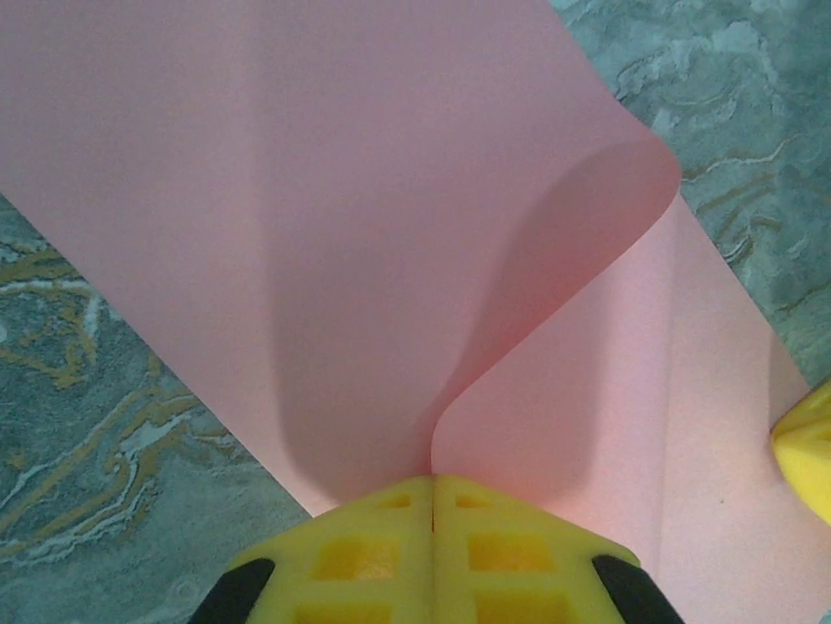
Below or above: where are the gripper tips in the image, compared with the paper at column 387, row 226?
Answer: The gripper tips appear below the paper at column 387, row 226 in the image.
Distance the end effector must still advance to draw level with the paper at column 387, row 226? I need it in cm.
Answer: 2.2 cm in the pointing direction.
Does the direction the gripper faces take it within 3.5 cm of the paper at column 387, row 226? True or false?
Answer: false
